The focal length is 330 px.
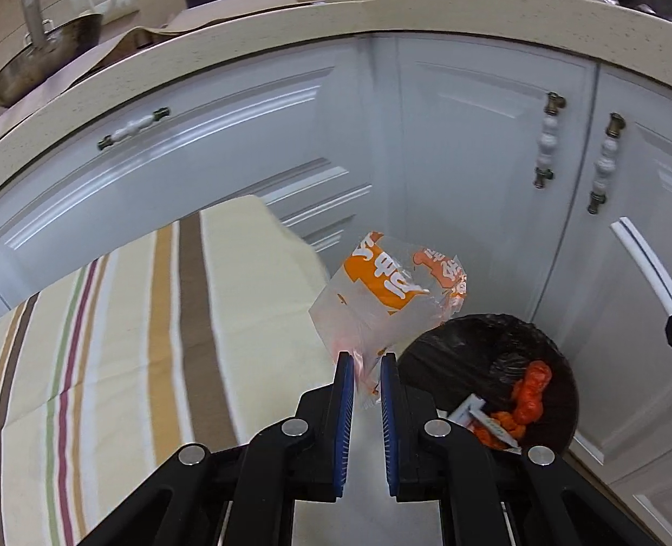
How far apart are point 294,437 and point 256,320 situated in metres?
0.171

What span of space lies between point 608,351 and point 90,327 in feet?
2.075

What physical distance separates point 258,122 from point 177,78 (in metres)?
0.157

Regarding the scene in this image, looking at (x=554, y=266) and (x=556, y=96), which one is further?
(x=554, y=266)

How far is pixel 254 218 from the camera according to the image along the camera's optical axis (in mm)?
347

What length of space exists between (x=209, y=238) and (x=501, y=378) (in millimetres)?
456

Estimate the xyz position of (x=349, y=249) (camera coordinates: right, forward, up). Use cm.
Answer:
(3.0, 76.1, 5.4)

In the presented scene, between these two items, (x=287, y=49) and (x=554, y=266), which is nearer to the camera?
(x=554, y=266)

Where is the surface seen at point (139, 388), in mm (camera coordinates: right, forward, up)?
(-147, 206, -83)

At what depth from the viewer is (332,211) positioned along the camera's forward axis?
67.8cm

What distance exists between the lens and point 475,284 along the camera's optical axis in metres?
0.581

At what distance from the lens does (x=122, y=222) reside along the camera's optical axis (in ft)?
1.510

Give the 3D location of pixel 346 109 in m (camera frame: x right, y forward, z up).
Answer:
(0.013, 0.559, 0.297)

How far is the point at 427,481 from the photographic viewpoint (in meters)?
0.061

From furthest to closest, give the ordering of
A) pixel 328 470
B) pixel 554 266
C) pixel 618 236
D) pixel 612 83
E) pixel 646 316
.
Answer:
pixel 554 266, pixel 646 316, pixel 612 83, pixel 618 236, pixel 328 470

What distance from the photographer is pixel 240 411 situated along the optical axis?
7.25 inches

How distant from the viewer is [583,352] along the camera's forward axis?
39.1 cm

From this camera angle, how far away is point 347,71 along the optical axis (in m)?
0.514

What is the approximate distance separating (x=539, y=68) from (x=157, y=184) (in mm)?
547

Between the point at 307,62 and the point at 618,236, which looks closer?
the point at 618,236

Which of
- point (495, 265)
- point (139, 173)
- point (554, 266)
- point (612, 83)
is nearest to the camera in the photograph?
point (612, 83)

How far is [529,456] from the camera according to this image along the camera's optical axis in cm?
5.8

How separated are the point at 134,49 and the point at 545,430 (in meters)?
0.839
